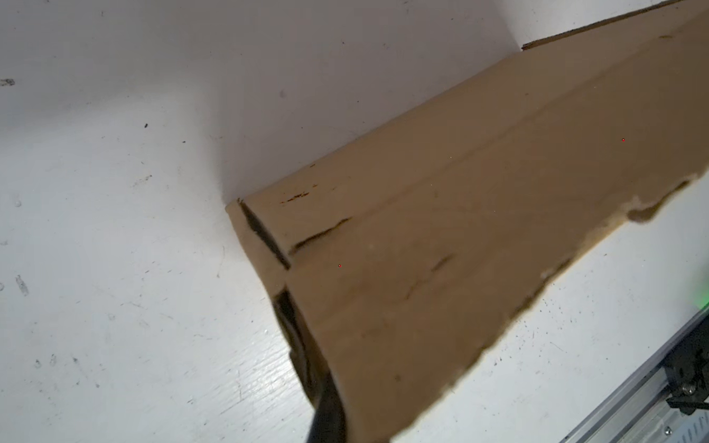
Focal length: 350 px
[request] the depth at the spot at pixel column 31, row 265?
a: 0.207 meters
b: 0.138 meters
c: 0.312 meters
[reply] a
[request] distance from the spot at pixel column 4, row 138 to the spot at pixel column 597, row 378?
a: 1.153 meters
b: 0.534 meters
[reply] b
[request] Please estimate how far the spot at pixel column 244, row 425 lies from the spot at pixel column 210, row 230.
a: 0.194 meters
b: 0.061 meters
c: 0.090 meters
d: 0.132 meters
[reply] d
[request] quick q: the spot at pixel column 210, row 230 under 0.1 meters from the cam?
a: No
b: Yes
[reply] a
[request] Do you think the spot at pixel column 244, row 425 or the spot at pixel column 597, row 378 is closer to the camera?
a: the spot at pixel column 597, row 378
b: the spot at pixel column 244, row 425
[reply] b
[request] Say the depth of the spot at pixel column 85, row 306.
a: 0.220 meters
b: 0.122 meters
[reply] a
